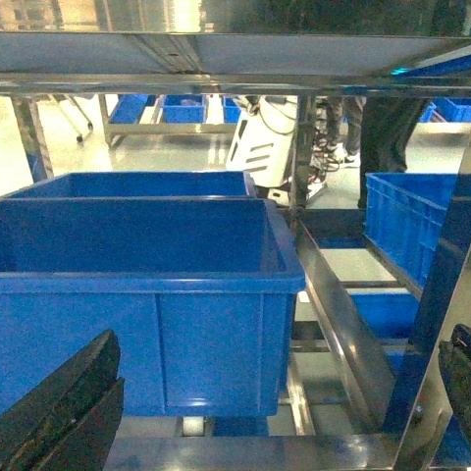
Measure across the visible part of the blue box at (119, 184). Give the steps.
True span ~ 48.9 cm
Edge pixels: (32, 185), (253, 184)
Span in the image = sqrt((253 - 32)**2 + (185 - 184)**2) = 221 px
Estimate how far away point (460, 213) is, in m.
0.268
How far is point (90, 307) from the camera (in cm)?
36.8
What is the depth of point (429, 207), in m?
0.696
